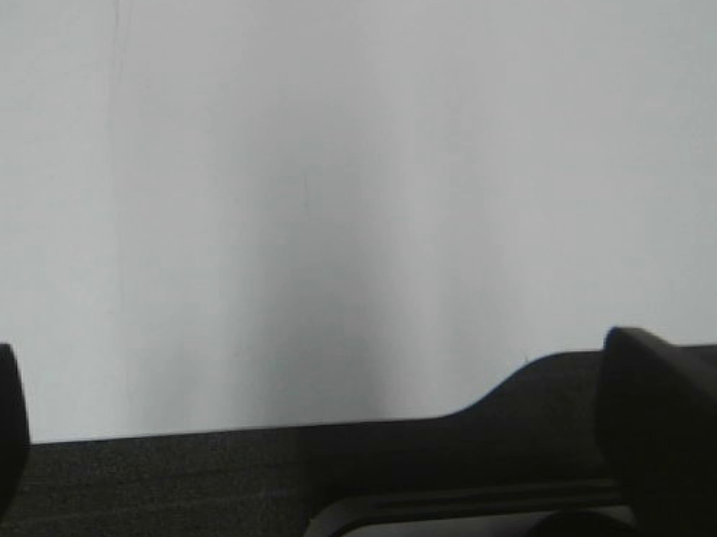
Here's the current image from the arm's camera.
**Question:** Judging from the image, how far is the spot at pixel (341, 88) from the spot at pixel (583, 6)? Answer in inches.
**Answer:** Just about 5.1 inches.

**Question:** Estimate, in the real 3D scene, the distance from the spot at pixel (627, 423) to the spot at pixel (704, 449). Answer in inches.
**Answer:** It comes to 0.7 inches.

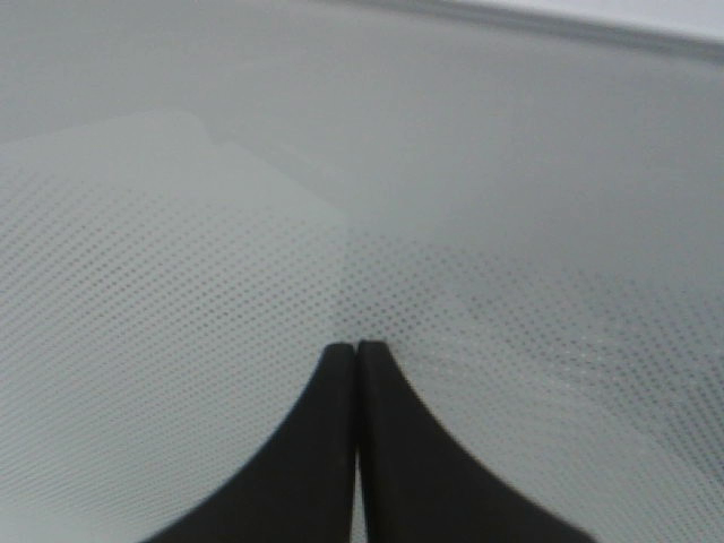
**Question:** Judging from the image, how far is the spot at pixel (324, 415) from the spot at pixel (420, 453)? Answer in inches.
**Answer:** Just about 0.7 inches.

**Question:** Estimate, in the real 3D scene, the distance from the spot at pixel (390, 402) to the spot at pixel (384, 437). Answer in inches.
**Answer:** It comes to 0.4 inches.

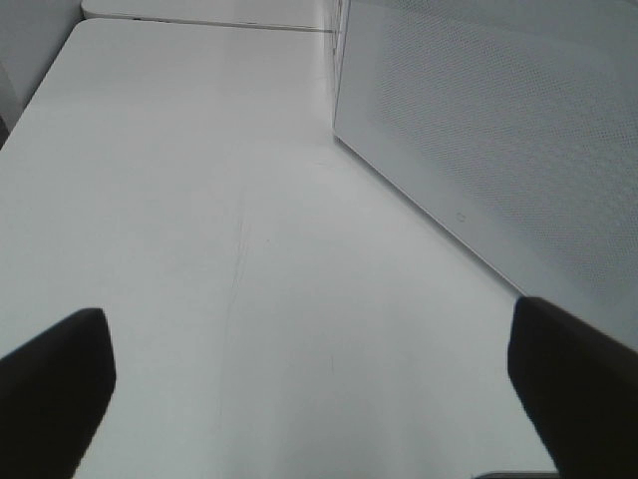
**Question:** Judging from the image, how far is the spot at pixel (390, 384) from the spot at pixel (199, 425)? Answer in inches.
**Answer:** Just about 5.6 inches.

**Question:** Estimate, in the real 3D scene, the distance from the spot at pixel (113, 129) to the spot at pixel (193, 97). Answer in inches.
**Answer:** It comes to 4.0 inches.

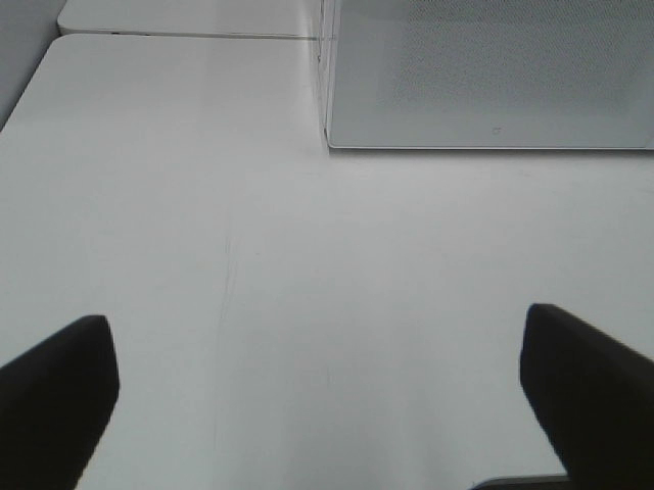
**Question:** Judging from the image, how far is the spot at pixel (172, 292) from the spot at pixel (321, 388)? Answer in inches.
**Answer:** Just about 6.0 inches.

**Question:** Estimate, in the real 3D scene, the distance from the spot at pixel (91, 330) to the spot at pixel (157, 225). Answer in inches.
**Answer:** It comes to 15.3 inches.

